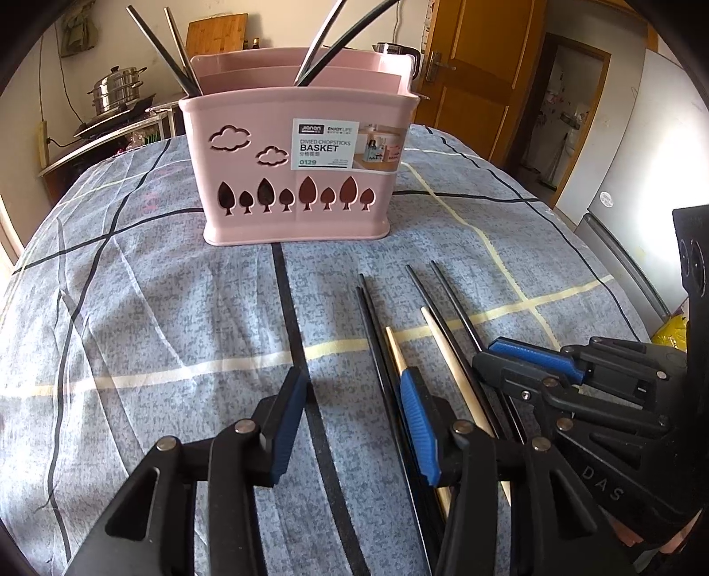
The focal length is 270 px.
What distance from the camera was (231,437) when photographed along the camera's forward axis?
0.225 ft

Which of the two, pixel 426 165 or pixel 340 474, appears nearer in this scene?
pixel 340 474

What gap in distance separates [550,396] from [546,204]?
10.493ft

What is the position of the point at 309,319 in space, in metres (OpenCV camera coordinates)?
(-0.022, 0.008, 0.147)

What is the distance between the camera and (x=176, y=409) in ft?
0.339

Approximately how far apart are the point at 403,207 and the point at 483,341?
0.477ft

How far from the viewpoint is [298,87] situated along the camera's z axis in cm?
10.9

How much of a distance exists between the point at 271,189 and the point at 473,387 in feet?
0.561

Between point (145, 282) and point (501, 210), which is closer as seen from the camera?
point (145, 282)

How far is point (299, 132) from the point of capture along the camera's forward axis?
0.435 feet

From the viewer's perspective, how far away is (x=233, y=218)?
0.172 m

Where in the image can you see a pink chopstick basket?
[293, 164]

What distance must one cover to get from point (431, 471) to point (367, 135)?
0.550 ft

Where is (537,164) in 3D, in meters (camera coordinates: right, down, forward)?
(2.431, -1.826, 2.566)

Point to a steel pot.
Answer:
(118, 91)

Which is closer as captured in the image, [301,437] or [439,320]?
[301,437]

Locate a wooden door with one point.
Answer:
(470, 67)

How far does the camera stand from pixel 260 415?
3.32 inches

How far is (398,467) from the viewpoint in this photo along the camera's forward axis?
0.340ft

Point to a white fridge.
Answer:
(643, 146)

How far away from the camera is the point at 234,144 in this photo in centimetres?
13.0
